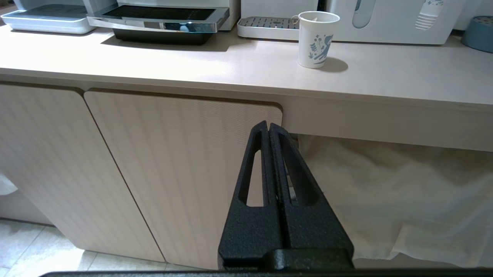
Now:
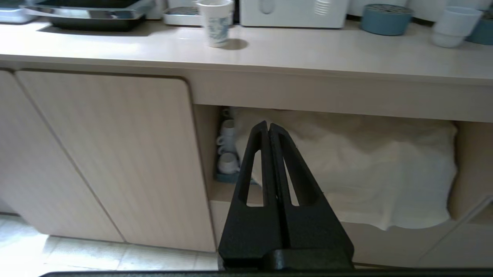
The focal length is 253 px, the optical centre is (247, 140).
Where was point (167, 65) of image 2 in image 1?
[264, 90]
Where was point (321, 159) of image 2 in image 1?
[399, 189]
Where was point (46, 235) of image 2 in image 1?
[82, 250]
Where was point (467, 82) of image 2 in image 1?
out of view
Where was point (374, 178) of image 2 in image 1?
[461, 213]
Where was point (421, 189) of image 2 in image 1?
out of view
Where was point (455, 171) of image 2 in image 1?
out of view
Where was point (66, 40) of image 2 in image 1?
[136, 55]
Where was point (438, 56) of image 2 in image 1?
out of view
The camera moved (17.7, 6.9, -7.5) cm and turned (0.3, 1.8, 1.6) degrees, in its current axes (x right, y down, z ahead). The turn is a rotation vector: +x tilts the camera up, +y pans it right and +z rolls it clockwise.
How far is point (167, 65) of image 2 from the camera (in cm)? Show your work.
Same point in image 1: (264, 90)
Lens distortion: small
Without the rotation = (264, 90) rotated by (-0.3, -1.8, -1.6) degrees = (255, 91)
Parallax in x = 255 − 167 = 88 px
Pixels from centre = 255 − 247 = 8 px
Depth = (focal length × move right − pixels from centre × move ahead) / parallax = (253 × 17.7 − 8 × (-7.5)) / 88 = (4478.1 − (-60)) / 88 = 4538.1 / 88 = 51.6 cm
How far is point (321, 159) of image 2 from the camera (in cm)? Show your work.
Same point in image 1: (399, 189)
Lens distortion: small
Without the rotation = (399, 189) rotated by (-0.3, -1.8, -1.6) degrees = (390, 185)
Parallax in x = 390 − 321 = 69 px
Pixels from centre = 390 − 247 = 143 px
Depth = (focal length × move right − pixels from centre × move ahead) / parallax = (253 × 17.7 − 143 × (-7.5)) / 69 = (4478.1 − (-1072.5)) / 69 = 5550.6 / 69 = 80.4 cm
